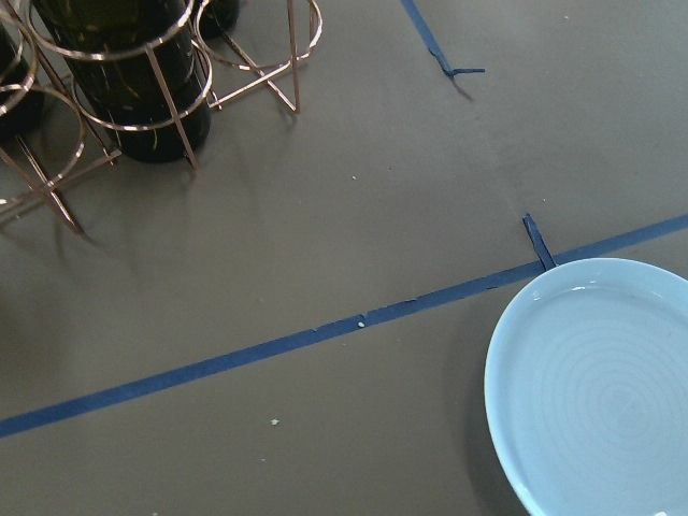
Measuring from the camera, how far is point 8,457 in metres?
0.272

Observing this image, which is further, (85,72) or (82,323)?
(82,323)

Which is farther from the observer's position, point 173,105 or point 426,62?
point 426,62

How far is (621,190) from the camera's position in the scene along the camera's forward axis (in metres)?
0.373

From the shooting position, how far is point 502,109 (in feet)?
1.307

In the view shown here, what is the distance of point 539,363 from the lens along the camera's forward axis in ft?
1.010

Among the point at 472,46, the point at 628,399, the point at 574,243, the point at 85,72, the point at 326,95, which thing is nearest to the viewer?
the point at 85,72

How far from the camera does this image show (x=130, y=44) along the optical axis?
262 mm

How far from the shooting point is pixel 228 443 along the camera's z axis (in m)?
0.283

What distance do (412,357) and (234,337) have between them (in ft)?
0.362

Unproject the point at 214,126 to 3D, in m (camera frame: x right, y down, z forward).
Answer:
(-0.097, -0.100, 0.373)

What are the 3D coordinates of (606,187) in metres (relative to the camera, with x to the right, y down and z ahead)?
(0.196, -0.055, 0.374)

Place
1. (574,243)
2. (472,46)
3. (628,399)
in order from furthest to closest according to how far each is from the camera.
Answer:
(472,46)
(574,243)
(628,399)

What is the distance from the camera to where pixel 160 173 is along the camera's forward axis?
35.2cm

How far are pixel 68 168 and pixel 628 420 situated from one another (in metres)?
0.396

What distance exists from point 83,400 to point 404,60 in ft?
1.118

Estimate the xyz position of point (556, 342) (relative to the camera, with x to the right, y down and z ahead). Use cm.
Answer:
(13.3, 5.1, 31.4)

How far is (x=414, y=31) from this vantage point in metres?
0.428

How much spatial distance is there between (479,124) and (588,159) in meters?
0.087

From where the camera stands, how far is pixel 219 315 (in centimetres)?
31.3

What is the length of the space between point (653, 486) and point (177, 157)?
363 millimetres

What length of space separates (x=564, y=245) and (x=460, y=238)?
0.074 metres

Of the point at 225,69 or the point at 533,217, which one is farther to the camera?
the point at 225,69
